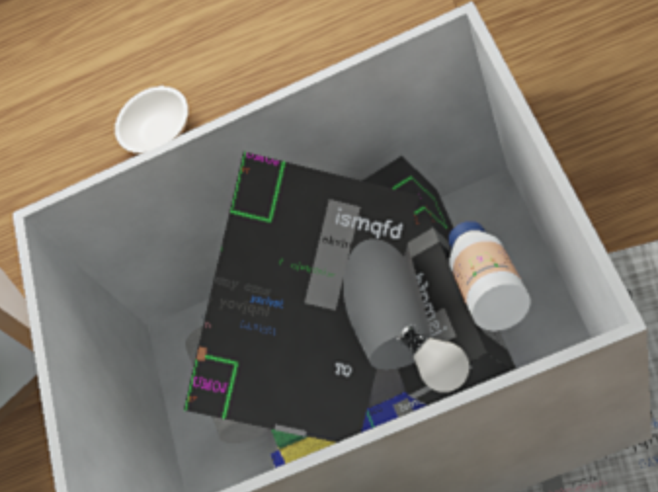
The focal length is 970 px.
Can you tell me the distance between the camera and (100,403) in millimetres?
771

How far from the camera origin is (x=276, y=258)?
0.72 metres

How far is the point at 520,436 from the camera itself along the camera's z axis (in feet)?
2.21

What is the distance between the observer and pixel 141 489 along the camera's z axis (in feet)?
2.54

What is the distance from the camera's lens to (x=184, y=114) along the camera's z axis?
1.06m

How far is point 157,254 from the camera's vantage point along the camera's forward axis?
2.876ft

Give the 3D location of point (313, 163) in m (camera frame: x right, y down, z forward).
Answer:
(-0.013, -0.070, 0.836)

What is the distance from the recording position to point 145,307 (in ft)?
3.08

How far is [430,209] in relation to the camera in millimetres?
803

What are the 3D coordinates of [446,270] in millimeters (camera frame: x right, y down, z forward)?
(92, 20, 755)
